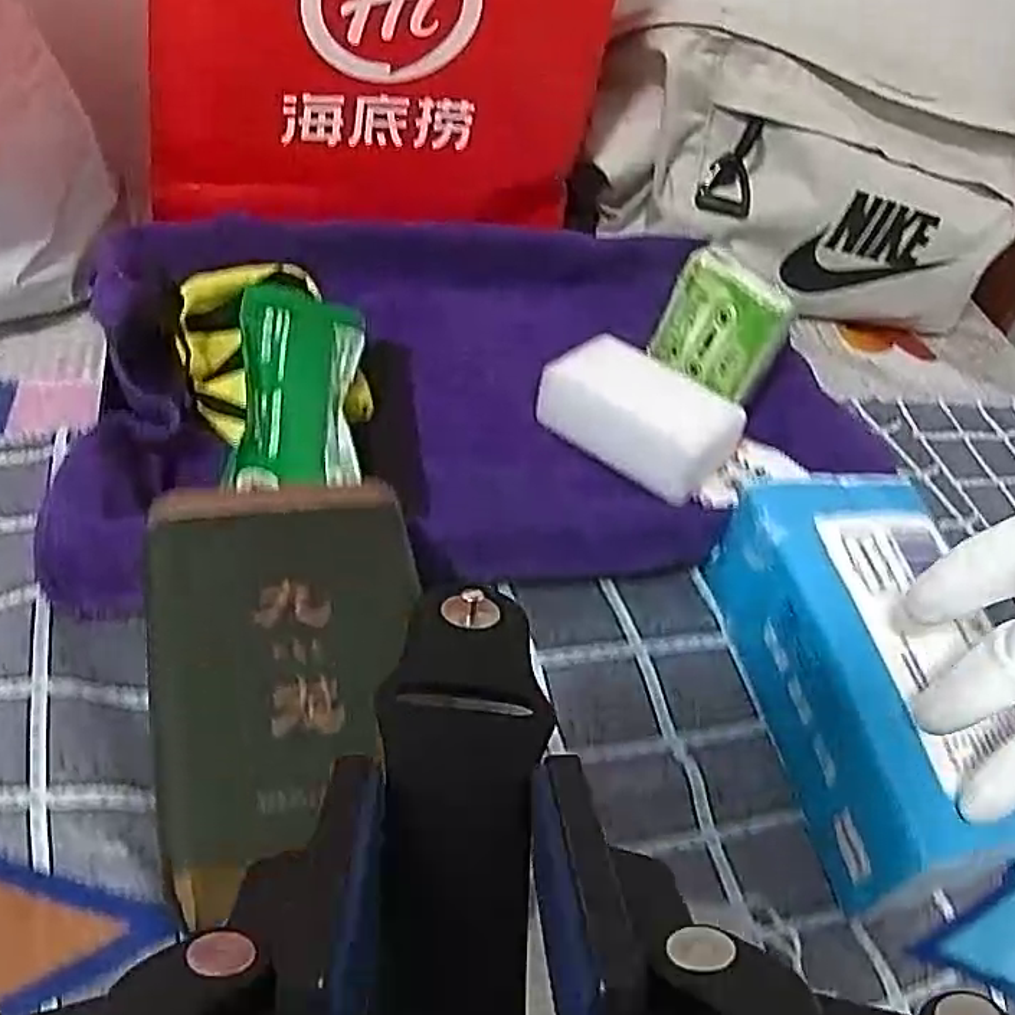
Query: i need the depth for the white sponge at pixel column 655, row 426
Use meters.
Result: I'd say 0.359 meters.
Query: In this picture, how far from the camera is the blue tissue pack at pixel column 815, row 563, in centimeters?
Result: Roughly 29.2 centimeters.
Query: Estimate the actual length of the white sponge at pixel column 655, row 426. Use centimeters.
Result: My estimate is 8.6 centimeters.
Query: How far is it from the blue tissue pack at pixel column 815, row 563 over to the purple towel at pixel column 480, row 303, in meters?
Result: roughly 0.244 meters
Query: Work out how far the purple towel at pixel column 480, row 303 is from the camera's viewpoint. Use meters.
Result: About 0.458 meters.
